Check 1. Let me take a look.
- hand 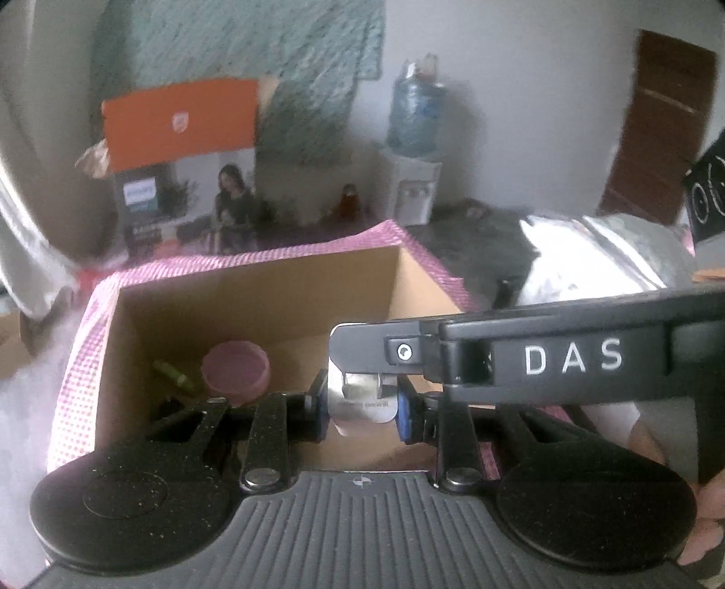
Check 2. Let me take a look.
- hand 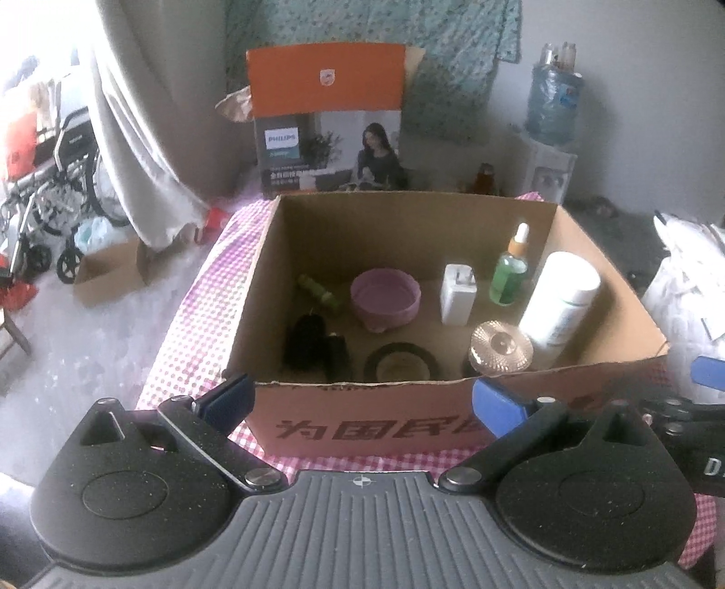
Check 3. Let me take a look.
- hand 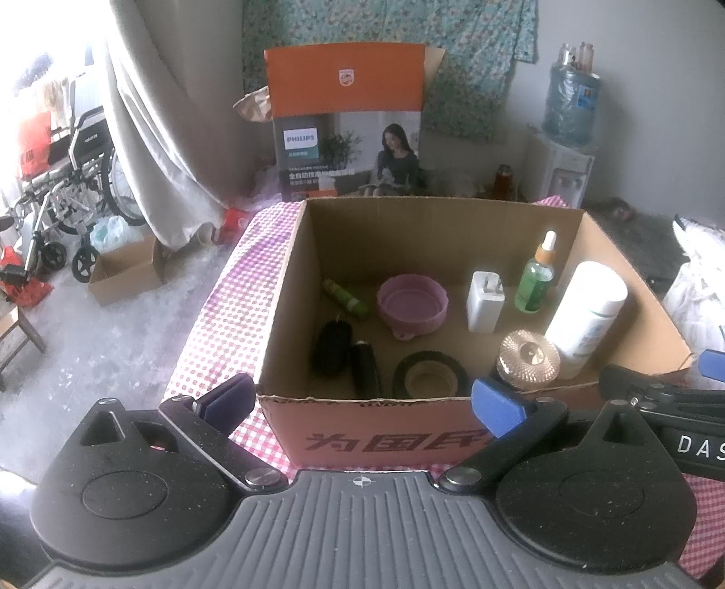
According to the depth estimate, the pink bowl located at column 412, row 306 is 0.33 m from the camera.
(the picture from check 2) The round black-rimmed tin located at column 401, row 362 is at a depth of 0.29 m.
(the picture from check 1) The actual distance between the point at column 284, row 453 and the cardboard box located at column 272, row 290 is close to 0.27 m.
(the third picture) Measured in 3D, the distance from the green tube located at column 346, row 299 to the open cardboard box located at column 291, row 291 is 0.11 m.
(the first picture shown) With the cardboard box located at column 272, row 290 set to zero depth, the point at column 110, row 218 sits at 0.83 m.
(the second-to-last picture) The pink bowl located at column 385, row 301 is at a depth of 0.34 m.
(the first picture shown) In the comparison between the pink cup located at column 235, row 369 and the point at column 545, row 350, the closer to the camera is the point at column 545, row 350.
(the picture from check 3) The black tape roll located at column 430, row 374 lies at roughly 0.28 m from the camera.
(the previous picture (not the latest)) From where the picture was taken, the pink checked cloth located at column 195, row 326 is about 0.32 m away.
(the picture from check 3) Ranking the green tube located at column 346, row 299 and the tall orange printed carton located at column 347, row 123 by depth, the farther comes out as the tall orange printed carton.
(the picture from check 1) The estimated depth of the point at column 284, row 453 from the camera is 0.07 m.
